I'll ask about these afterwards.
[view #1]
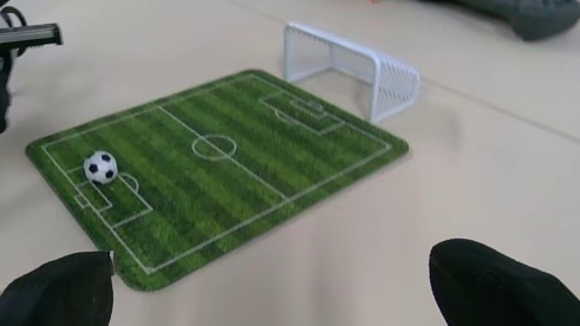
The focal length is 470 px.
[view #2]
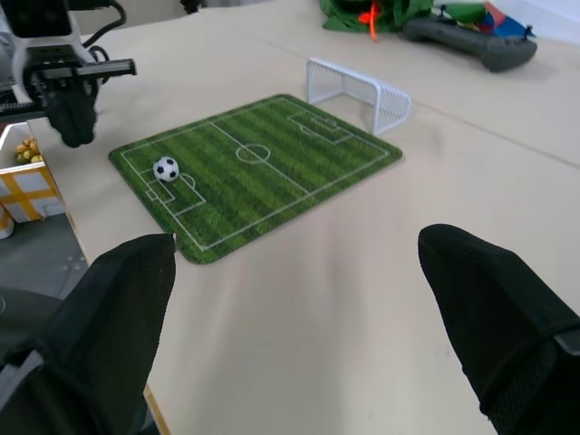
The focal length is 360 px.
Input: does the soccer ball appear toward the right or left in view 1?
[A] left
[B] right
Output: A
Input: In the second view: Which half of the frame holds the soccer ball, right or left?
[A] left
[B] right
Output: A
